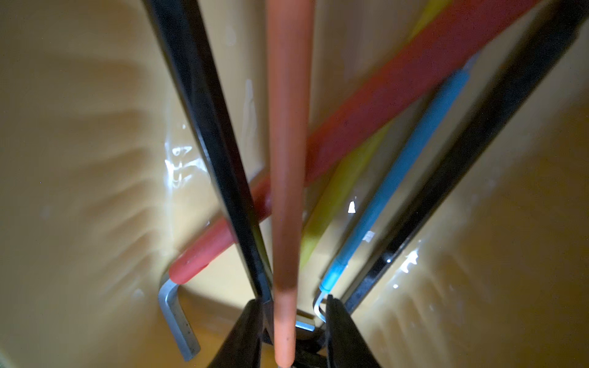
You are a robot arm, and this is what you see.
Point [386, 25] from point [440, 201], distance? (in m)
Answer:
Around 0.067 meters.
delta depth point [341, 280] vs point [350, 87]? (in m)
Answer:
Just about 0.044 meters.
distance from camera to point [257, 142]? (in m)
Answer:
0.087 meters, roughly.
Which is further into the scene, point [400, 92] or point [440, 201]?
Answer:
The more distant is point [440, 201].
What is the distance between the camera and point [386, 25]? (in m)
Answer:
About 0.066 meters.
